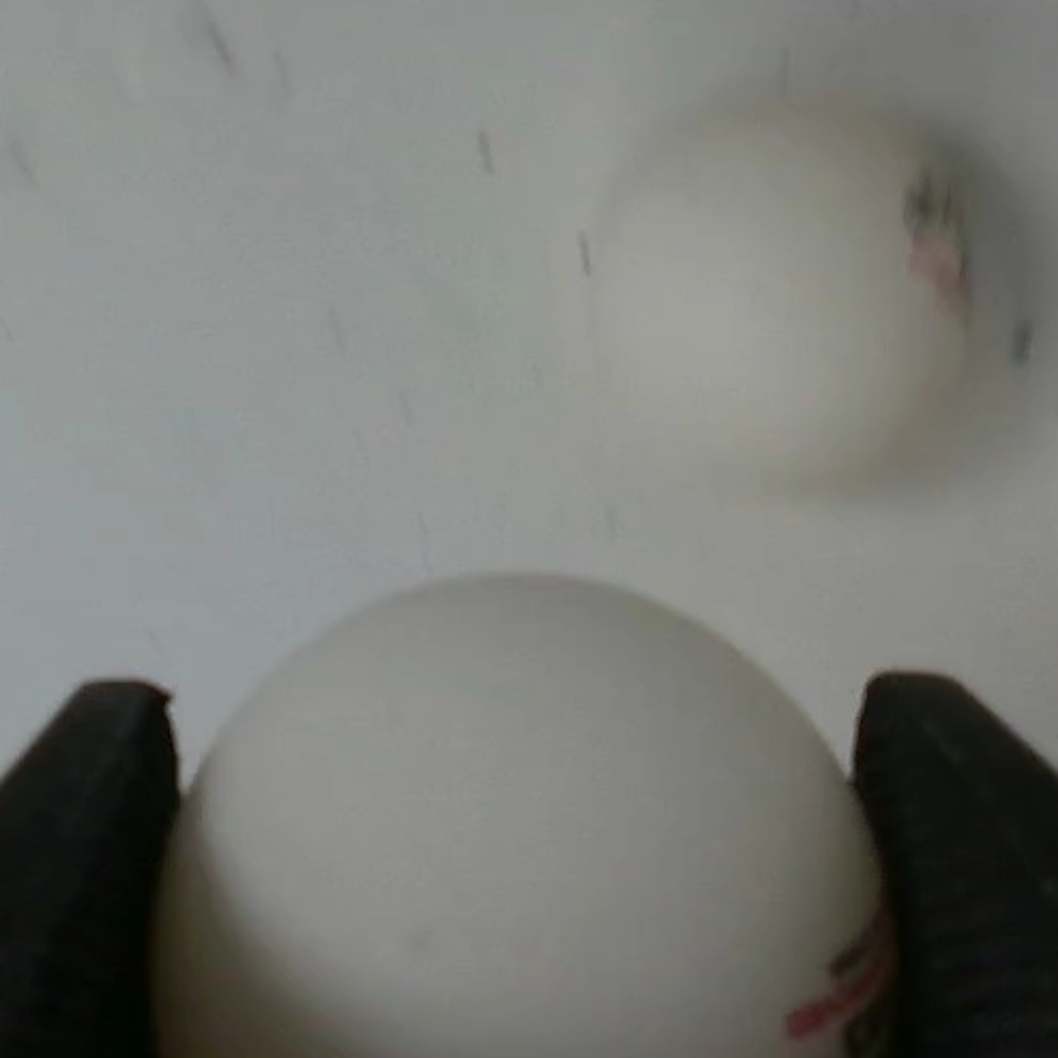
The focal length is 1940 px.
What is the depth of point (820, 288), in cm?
21.3
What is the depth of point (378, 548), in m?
0.218
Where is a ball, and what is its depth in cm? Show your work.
Pixel: (522, 859)
Opposite edges: (179, 818), (863, 818)
Size in the image = 863 - 179 = 684 px
Real size ~ 3.6 cm
Distance from the camera = focal length * real size / size in the image = 1940 * 3.6 / 684 = 10.2 cm
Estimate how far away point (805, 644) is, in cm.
22.0
